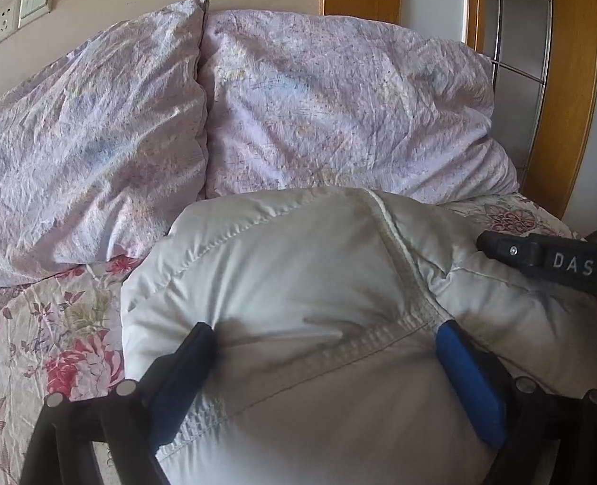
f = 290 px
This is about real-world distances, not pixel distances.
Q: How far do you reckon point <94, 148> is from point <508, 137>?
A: around 153.7 centimetres
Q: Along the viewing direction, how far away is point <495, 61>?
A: around 81.8 centimetres
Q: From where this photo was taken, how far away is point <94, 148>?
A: around 29.5 centimetres
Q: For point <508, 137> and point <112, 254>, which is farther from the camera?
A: point <508, 137>
